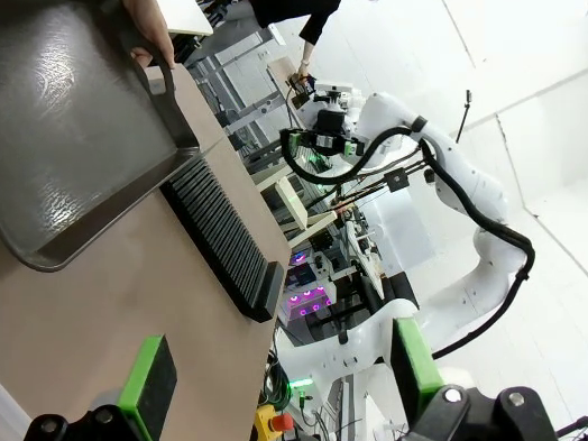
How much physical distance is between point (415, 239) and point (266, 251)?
1914mm

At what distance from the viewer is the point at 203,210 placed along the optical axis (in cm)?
71.3

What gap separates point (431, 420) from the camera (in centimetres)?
8.6

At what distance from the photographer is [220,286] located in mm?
697

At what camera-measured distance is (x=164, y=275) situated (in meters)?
0.56

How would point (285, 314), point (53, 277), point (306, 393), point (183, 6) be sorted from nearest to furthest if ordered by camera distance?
point (53, 277), point (306, 393), point (183, 6), point (285, 314)

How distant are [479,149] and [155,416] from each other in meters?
4.79

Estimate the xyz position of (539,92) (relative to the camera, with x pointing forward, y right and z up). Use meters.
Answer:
(3.900, 2.814, 1.445)

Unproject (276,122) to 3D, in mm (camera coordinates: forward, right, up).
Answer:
(3870, -163, 948)

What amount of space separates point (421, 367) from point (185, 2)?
4.600ft

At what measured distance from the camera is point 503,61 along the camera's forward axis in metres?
3.80

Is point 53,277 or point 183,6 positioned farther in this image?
point 183,6

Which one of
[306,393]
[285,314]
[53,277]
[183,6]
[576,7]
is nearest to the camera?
[53,277]

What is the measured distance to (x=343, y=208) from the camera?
2.50 m

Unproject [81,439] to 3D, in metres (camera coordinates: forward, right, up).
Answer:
(0.085, -0.055, -0.057)

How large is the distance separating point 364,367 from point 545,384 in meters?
2.48

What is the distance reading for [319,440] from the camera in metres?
1.04

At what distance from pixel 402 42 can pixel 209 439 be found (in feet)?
13.63

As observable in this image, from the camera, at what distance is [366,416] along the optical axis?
1.29 meters

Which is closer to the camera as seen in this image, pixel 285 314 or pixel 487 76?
pixel 285 314

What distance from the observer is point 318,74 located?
4056 millimetres

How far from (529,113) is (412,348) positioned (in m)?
4.90

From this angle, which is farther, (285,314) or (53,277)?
(285,314)
